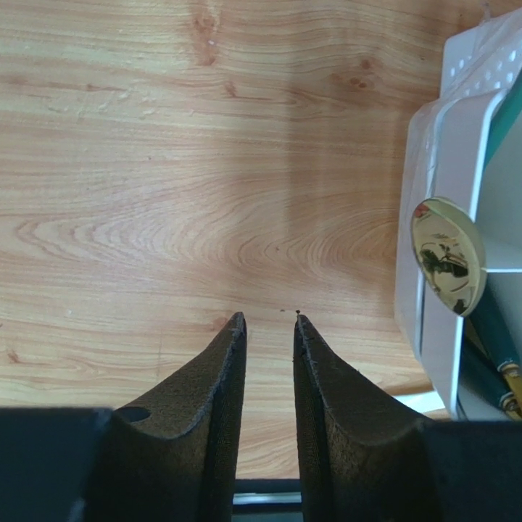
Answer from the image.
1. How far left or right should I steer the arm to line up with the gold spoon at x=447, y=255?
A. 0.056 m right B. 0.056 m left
A.
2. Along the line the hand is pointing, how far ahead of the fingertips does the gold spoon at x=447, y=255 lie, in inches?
0.7 in
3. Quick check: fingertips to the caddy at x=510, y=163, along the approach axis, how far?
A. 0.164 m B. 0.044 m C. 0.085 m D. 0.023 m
C.
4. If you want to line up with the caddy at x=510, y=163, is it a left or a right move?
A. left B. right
B.
